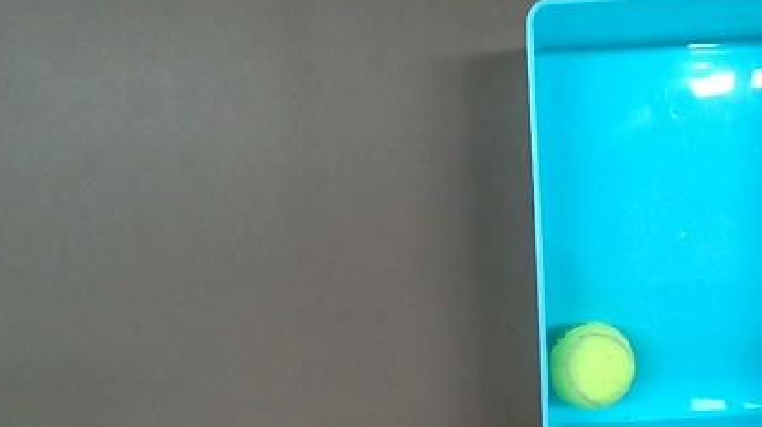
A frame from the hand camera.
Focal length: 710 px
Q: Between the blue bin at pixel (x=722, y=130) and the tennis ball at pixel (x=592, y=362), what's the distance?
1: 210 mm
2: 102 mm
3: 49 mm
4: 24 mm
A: 1: 210 mm
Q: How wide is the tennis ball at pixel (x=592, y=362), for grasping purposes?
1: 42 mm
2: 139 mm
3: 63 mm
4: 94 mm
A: 3: 63 mm
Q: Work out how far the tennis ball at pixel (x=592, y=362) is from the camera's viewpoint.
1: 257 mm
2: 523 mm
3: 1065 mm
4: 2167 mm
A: 2: 523 mm
